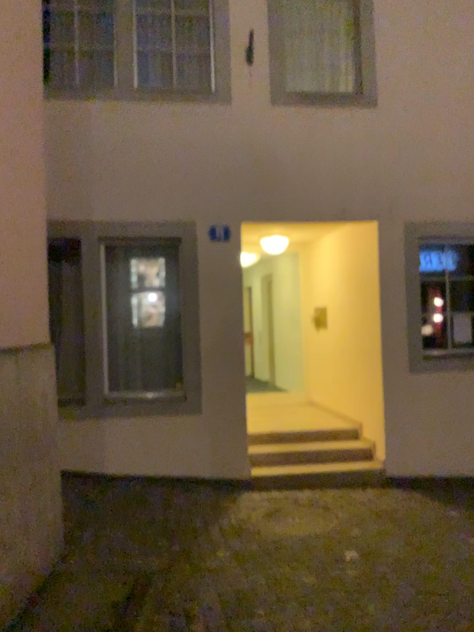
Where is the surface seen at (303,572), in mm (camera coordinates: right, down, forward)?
(423, 1647, 3318)

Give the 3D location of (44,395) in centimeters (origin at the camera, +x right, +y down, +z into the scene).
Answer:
(-120, 54, 333)

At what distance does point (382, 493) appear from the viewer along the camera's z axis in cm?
499

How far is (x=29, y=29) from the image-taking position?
3.30 meters

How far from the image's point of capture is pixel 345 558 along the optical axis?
3.54 m

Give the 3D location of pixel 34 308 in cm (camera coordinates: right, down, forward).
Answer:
(-120, 0, 315)

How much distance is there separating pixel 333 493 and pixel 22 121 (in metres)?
4.02

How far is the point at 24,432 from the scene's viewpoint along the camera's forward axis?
9.78 ft

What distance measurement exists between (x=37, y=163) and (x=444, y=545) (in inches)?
149

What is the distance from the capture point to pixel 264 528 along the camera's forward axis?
4.08 m

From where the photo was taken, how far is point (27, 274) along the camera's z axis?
10.3ft

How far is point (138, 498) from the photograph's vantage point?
15.3 feet

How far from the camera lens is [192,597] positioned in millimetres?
3023

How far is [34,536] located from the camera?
310 cm

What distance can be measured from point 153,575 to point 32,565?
72 cm
